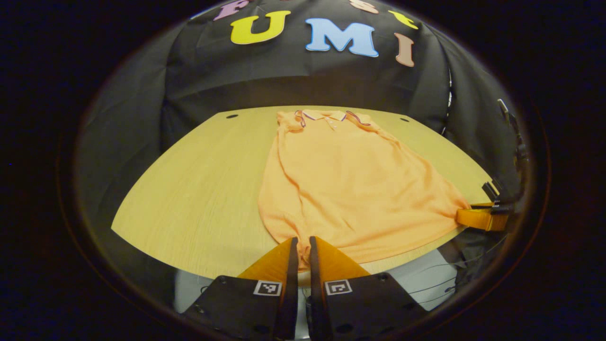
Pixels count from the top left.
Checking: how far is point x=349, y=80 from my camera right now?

Approx. 25 in

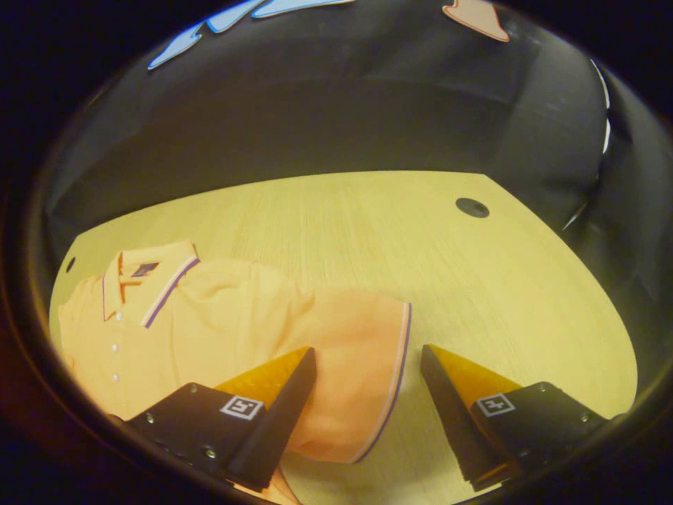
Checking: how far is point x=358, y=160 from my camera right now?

Approx. 13 in

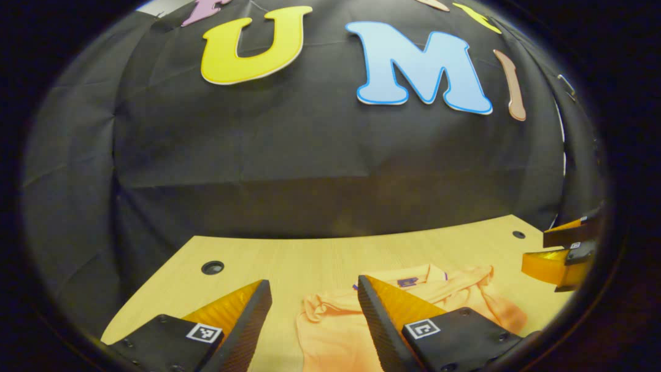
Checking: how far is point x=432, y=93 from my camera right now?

Approx. 16 in

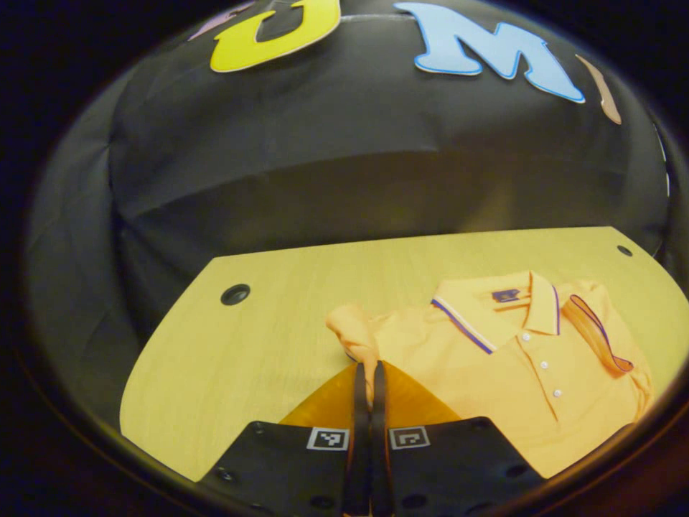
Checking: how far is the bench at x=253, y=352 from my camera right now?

Approx. 9 in

